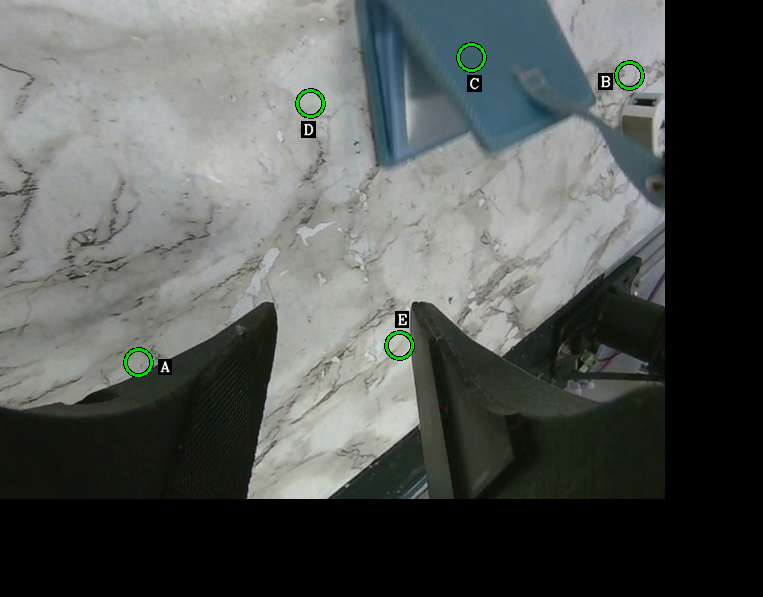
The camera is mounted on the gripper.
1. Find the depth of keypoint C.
170mm
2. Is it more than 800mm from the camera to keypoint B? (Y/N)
N
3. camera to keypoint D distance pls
181mm
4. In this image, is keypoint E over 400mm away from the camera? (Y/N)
N
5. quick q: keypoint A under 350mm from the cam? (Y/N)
Y
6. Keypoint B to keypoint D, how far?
326mm
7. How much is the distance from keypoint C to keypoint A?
170mm
